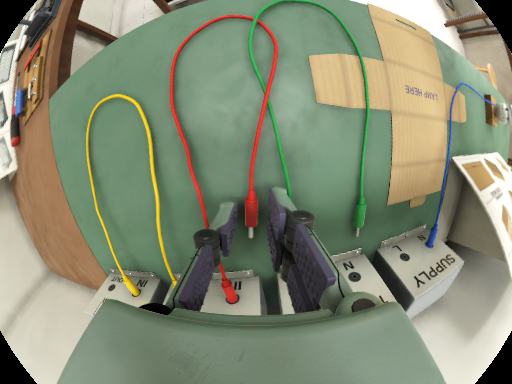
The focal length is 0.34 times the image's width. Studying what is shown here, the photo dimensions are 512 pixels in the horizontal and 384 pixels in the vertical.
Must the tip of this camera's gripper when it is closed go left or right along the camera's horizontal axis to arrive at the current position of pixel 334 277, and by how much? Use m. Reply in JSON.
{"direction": "right", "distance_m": 0.028}

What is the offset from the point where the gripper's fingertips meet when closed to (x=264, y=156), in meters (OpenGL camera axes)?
(0.010, 0.054, -0.025)

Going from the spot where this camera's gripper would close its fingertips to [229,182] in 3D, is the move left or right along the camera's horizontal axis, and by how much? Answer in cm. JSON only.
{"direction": "left", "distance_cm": 2.2}

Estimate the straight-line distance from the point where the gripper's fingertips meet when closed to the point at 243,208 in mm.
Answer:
44

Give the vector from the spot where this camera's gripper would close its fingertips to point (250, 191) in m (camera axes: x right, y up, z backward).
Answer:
(-0.002, 0.023, -0.028)

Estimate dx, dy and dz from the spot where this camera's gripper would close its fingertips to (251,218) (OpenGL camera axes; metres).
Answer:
(-0.001, -0.002, -0.034)

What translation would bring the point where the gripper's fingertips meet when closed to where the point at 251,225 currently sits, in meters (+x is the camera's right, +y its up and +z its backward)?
(-0.002, -0.009, -0.036)

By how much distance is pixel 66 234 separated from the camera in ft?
0.63

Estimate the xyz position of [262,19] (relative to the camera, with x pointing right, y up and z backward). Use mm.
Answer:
(6, 159, -105)

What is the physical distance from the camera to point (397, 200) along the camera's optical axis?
171 mm

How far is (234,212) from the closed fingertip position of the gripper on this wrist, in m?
0.02

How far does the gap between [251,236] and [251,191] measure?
4.9 cm

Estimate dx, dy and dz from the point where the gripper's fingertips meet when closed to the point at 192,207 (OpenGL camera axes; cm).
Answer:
(-6.2, 0.7, -4.2)

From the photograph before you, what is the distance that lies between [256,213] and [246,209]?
1.0 cm

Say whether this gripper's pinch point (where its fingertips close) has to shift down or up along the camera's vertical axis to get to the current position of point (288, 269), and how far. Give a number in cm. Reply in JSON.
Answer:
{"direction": "down", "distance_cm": 2.3}

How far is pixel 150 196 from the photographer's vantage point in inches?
6.51

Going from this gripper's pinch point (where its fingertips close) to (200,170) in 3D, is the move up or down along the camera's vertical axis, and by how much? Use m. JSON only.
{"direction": "up", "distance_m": 0.043}

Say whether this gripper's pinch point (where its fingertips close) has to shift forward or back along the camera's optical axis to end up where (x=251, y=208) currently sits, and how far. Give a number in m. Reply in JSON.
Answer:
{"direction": "forward", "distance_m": 0.030}

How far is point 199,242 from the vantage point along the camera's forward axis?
0.09 meters
